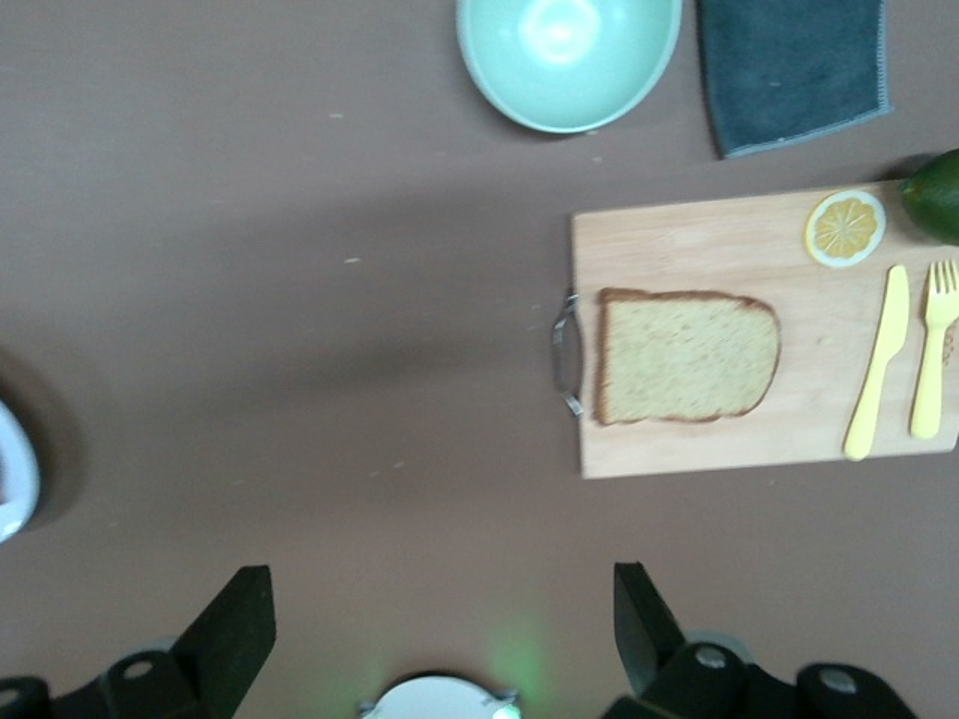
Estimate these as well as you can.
From the camera's viewpoint, on which side of the bare brown bread slice at pixel (687, 354) is the lemon slice at pixel (845, 226) located: left or right?
Answer: right
Which direction, right or left from the camera's perspective, does the lemon slice at pixel (845, 226) travel if someone pushes it directly toward the bare brown bread slice at pixel (687, 354)?
Answer: left
